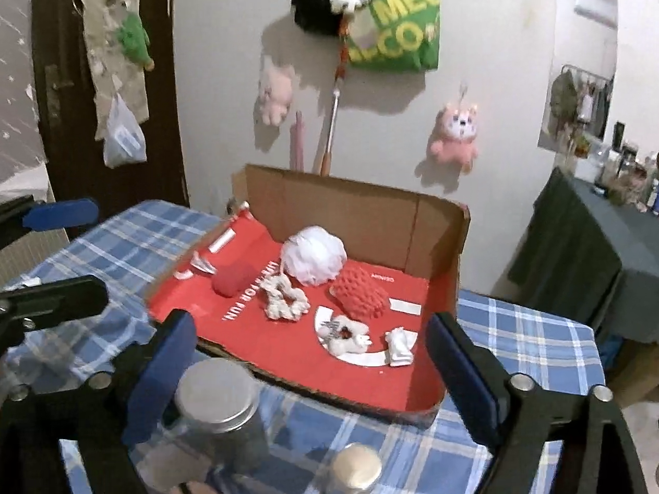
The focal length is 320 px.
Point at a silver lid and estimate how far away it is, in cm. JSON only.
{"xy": [218, 397], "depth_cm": 19.0}
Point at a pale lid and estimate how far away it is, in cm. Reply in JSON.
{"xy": [356, 466], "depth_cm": 18.7}
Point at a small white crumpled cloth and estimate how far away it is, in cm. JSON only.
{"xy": [400, 346], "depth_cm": 34.7}
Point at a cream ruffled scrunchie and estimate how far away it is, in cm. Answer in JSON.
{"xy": [286, 303], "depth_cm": 43.0}
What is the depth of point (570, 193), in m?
0.799
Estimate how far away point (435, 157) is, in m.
1.102
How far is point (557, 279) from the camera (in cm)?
78.2
